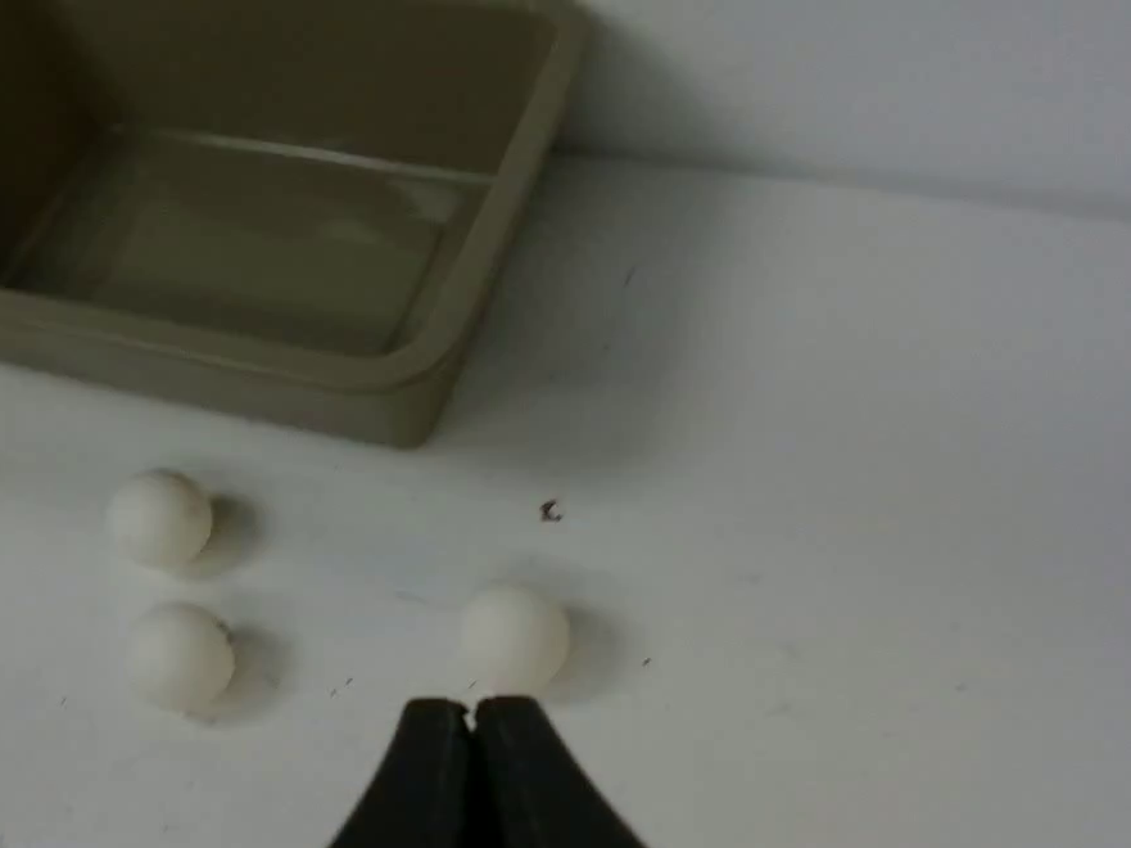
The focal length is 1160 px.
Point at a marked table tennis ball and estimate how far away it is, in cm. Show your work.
Position in the image: (516, 627)
Opposite edges: (461, 639), (569, 639)
Span in pixels = 569 - 461 = 108 px
True span ≈ 4.0 cm
Depth = focal length · true span / span in pixels = 1160 · 4.0 / 108 = 43.0 cm
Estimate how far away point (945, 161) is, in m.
0.509
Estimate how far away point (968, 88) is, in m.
0.479
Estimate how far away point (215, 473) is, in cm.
52.8
